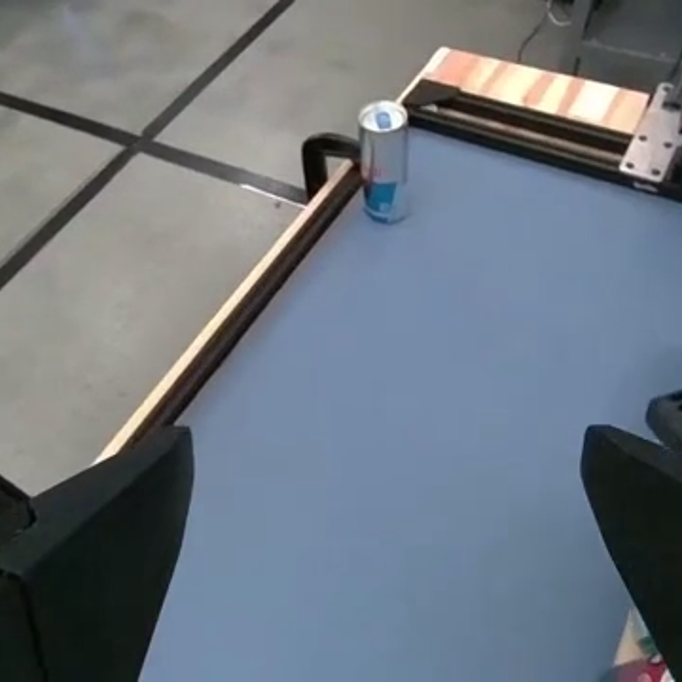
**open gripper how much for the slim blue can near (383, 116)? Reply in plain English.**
Somewhere near 53 millimeters.

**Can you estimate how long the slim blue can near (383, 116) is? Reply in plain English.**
Around 140 millimeters, longest side.

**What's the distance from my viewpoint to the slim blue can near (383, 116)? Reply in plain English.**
Close to 660 millimeters.

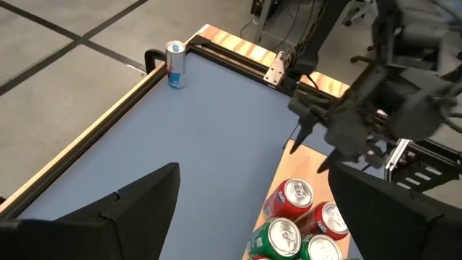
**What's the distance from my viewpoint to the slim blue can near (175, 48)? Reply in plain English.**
Close to 639 millimeters.

